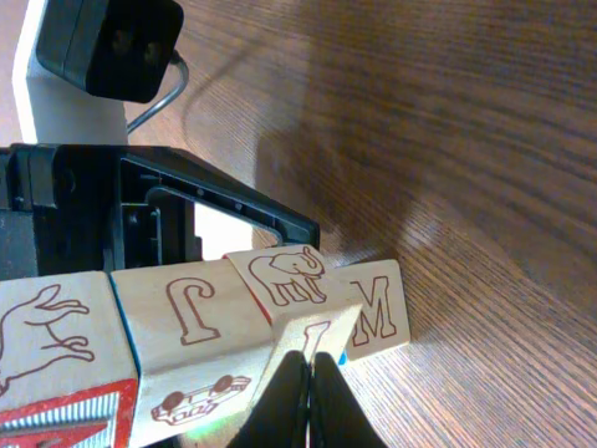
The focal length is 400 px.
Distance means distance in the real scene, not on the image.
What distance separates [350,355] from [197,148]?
0.203 meters

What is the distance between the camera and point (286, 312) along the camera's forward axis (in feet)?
0.325

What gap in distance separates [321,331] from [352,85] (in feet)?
0.315

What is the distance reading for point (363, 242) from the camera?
155 mm

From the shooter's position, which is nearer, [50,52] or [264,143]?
[50,52]

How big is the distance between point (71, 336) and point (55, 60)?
0.353ft

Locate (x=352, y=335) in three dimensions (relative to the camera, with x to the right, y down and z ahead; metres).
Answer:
(0.017, 0.034, 0.124)

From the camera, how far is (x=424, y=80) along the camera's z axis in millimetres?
129

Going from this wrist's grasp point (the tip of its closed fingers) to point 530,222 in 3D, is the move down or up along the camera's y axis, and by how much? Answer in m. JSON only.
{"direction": "up", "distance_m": 0.035}

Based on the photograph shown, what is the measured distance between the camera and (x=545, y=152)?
101 mm

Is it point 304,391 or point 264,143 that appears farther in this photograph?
point 264,143

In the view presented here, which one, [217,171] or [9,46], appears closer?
[217,171]

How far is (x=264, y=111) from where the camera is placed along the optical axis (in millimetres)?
209

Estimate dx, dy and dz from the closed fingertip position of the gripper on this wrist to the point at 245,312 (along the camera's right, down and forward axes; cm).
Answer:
(-1.4, -1.3, 0.2)

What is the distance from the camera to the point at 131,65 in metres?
0.155

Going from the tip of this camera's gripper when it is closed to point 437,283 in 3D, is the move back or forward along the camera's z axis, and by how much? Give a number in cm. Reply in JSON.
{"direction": "forward", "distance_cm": 3.4}

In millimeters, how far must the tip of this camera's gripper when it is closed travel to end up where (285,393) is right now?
25

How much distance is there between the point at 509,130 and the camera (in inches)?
4.25

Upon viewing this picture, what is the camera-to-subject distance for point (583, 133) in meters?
0.094

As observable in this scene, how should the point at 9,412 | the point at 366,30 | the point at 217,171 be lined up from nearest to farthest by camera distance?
the point at 9,412 → the point at 366,30 → the point at 217,171

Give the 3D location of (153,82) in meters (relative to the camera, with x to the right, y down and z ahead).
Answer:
(-0.061, -0.059, 0.170)

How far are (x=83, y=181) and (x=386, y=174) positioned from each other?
0.106 meters

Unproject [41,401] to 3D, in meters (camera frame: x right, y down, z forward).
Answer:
(-0.044, 0.030, 0.069)

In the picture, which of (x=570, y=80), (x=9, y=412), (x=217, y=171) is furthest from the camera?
(x=217, y=171)

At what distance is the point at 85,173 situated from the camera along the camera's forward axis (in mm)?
141

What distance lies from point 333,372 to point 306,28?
151mm

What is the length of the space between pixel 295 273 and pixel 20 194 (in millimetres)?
93
